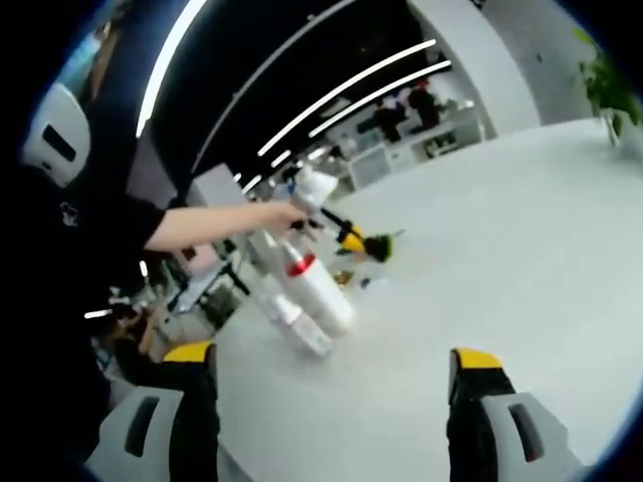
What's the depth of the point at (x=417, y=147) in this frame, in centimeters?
197.7 centimeters

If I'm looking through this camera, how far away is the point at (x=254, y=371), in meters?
0.329 meters

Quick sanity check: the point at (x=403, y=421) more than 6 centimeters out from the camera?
yes

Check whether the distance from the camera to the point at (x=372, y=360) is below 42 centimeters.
yes

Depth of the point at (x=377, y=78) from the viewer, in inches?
142.3 inches

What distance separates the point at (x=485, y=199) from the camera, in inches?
14.3 inches

